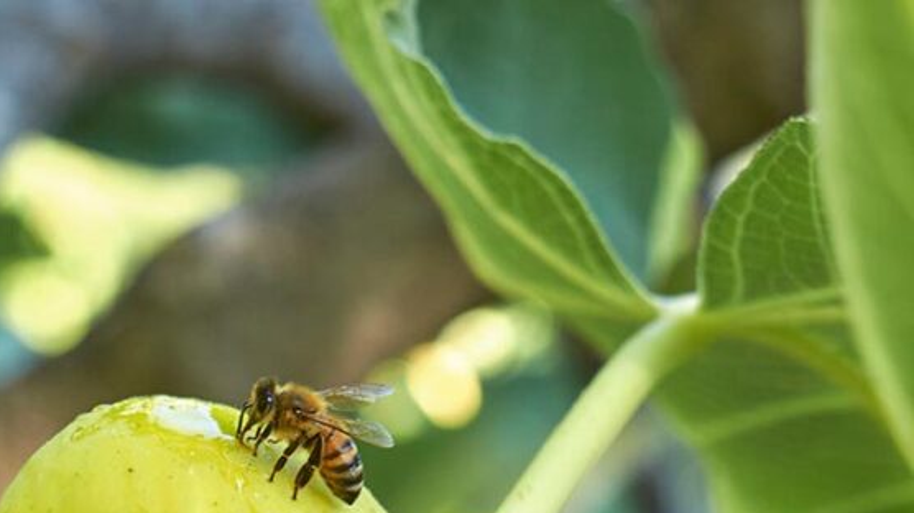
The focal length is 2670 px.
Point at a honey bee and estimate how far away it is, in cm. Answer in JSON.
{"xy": [314, 429], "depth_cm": 23.7}
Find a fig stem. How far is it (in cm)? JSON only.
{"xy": [602, 413], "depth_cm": 24.9}
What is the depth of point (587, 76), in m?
0.340
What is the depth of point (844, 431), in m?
0.330
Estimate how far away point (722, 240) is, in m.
0.268
